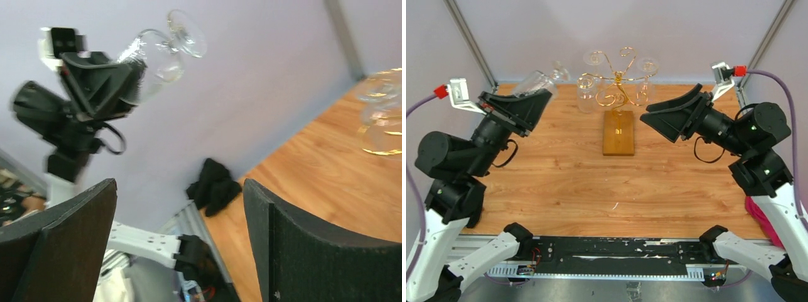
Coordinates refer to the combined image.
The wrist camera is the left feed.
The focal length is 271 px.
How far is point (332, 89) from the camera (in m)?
0.931
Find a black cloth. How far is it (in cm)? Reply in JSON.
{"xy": [214, 182], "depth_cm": 88.1}
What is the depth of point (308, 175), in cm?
74.5
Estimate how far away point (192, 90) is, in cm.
81.5
